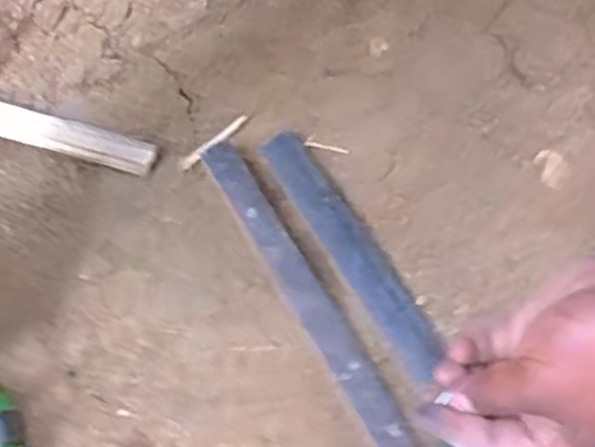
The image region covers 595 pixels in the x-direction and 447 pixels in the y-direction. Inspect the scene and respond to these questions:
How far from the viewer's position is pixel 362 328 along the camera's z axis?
1.732 feet

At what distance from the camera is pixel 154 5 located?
629 millimetres

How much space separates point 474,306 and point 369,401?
103mm

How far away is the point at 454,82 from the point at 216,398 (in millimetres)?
303

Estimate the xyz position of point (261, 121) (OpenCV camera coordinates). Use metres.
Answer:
(-0.029, -0.081, 0.596)

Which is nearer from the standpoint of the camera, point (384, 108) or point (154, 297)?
point (154, 297)

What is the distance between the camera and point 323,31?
623 millimetres

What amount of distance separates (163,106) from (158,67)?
0.038 m

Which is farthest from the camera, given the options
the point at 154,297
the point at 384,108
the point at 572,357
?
the point at 384,108

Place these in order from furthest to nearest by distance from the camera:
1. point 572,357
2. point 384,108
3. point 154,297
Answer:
point 384,108 > point 154,297 > point 572,357

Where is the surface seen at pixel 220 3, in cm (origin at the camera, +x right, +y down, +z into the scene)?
(-6.6, -18.6, 63.3)

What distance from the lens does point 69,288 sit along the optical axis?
0.530m

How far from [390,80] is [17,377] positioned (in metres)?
0.356

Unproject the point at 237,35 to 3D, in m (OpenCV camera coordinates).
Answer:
(-0.051, -0.156, 0.622)

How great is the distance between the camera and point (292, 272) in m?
0.534

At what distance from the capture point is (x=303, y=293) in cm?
52.9

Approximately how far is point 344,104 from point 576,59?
0.186 m

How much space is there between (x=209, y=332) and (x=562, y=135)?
0.304m

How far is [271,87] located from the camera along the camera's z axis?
1.990ft

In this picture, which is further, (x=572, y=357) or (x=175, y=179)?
(x=175, y=179)

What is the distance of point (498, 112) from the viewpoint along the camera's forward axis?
1.956ft

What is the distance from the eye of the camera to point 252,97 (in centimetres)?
60.3
